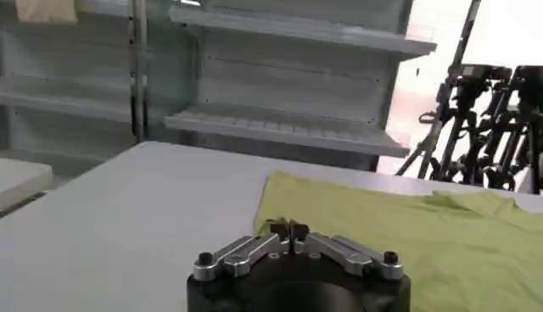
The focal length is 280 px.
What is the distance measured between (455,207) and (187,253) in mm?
410

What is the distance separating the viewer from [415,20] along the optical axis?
1.256m

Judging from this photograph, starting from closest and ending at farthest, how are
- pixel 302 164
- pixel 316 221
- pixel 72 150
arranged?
pixel 316 221, pixel 302 164, pixel 72 150

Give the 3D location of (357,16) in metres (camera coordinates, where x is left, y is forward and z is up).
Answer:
(-0.380, 1.240, 0.637)

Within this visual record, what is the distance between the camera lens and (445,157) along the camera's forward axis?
111.0cm

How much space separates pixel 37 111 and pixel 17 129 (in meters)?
0.155

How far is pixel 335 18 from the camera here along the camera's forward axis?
1.244 metres

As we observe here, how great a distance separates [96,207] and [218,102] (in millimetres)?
1078

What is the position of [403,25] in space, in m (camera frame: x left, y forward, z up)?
(-0.586, 1.242, 0.601)

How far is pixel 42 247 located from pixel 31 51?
1530mm

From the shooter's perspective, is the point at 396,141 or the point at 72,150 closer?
the point at 396,141

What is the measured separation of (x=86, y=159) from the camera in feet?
4.644

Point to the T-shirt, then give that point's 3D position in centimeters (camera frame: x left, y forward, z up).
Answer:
[407, 229], at (-17.6, 36.3, -9.1)

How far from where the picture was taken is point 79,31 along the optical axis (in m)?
1.284

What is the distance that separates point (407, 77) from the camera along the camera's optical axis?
1307mm

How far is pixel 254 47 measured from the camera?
1.267 meters

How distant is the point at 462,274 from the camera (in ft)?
0.957

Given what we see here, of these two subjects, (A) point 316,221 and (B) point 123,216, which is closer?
(B) point 123,216
